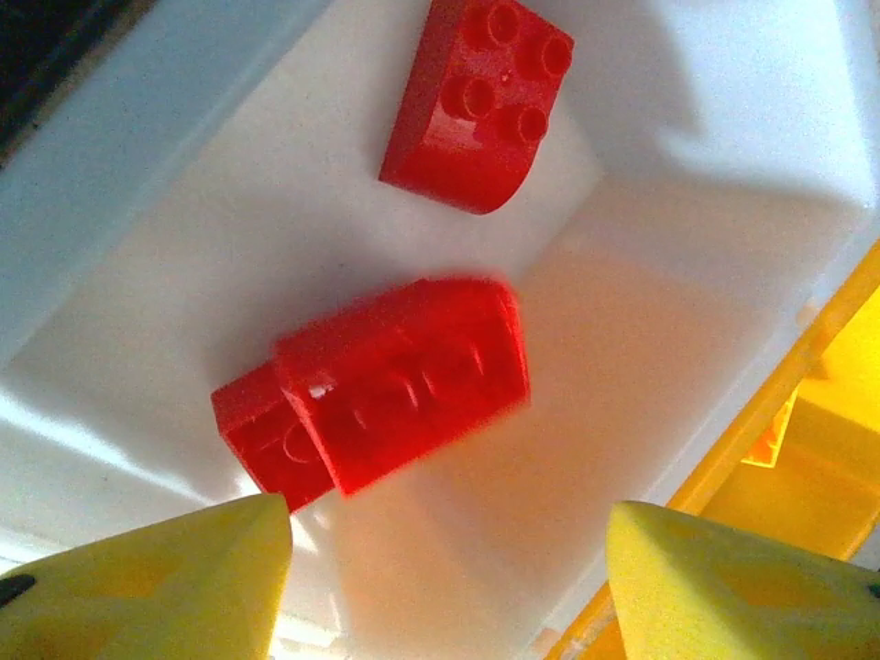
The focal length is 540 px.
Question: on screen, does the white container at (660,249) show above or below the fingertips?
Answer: above

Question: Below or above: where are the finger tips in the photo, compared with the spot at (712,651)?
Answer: above

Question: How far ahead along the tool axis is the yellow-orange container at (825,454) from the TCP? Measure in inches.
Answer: 3.5 in

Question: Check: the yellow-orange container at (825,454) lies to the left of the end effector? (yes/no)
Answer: no

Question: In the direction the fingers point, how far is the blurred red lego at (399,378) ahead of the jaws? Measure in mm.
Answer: 38 mm

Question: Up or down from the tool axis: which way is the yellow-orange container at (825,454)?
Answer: down

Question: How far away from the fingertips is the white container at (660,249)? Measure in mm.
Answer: 95 mm

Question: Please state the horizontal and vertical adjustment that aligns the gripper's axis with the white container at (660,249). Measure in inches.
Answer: right by 2.2 in, up by 1.1 in

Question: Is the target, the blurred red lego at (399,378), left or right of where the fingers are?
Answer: left

